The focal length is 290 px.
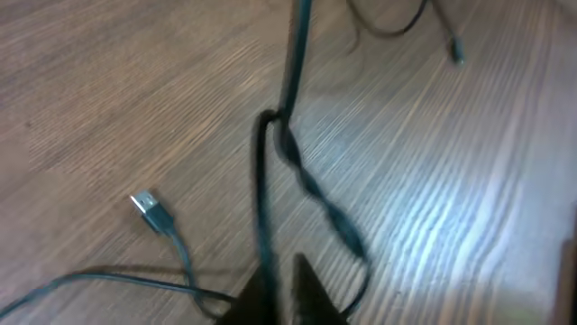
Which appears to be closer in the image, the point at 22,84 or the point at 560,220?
the point at 22,84

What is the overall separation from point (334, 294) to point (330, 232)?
0.043 meters

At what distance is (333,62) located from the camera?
28.2 cm

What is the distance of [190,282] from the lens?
0.178 metres

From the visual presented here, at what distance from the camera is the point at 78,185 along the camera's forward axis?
0.583 feet

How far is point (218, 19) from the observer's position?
25.6cm

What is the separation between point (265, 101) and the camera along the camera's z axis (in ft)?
0.793

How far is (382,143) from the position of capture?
266 mm

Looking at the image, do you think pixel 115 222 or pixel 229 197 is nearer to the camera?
pixel 115 222

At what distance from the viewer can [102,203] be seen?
0.178m

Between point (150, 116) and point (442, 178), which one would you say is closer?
point (150, 116)

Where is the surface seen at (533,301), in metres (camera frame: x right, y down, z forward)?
(0.218, 0.123, 0.258)

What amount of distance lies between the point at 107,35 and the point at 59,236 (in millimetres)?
148

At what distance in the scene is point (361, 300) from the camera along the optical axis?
0.684ft

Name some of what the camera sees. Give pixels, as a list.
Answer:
- cables [290,81]

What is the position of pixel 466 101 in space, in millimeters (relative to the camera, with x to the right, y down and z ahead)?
(200, -70, 327)

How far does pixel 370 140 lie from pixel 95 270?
0.224 meters

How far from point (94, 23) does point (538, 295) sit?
17.26 inches
